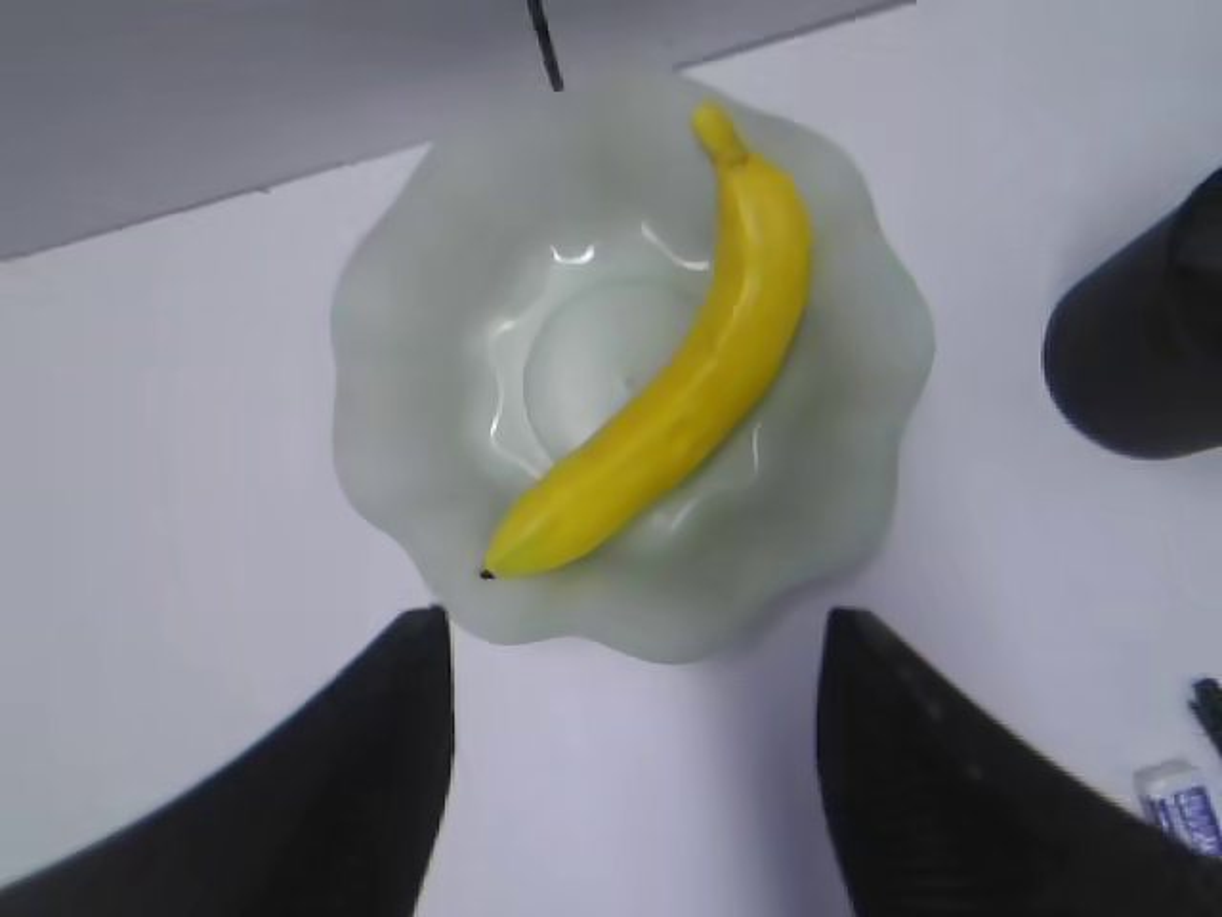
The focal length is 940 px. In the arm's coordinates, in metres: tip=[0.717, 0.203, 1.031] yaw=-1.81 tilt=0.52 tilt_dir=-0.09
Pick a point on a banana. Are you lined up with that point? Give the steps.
Banana: pixel (722, 367)
Spot straight below the gripper: (670, 604)
Error right in the image ≈ 0.019 m
Error up in the image ≈ 0.085 m
Image right, in the arm's axes = (cos(yaw), sin(yaw)) = (cos(-1.81), sin(-1.81)) = (-0.237, -0.972)
Image up, in the arm's axes = (-sin(yaw), cos(yaw)) = (0.972, -0.237)
Move = error right × image right + error up × image up = 0.019 × (-0.237, -0.972) + 0.085 × (0.972, -0.237) = (0.078, -0.039) m
Target = tip + move = (0.717, 0.203) + (0.078, -0.039) = (0.795, 0.164) m
Length of the move = √(0.078² + (-0.039)²) = 0.087 m
Lined up (within 0.02 m)? 0.087 ≥ 0.02, so no
